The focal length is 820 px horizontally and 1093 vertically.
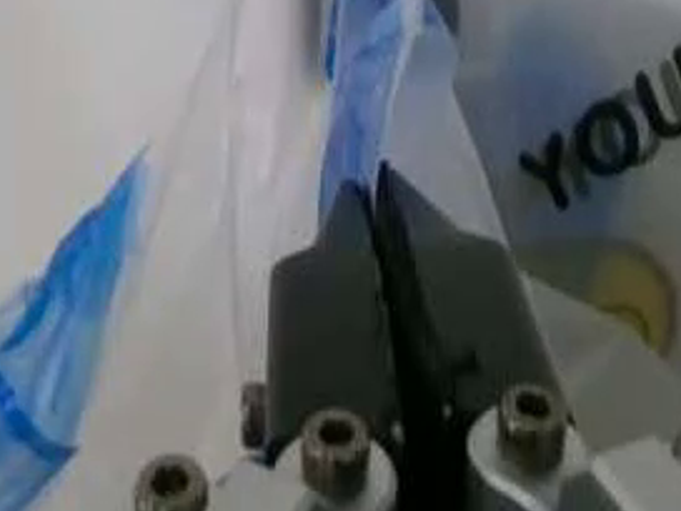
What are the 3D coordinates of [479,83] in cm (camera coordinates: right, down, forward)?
(6.6, -6.2, 39.4)

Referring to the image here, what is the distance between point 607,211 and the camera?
1.337 ft

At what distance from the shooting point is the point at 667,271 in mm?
413

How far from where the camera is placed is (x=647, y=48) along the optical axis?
0.371m

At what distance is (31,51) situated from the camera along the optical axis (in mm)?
475

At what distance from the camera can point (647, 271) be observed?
417mm

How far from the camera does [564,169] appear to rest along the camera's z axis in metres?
0.404

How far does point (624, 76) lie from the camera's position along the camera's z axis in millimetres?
377

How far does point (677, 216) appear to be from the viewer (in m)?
0.399

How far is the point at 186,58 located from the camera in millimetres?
446
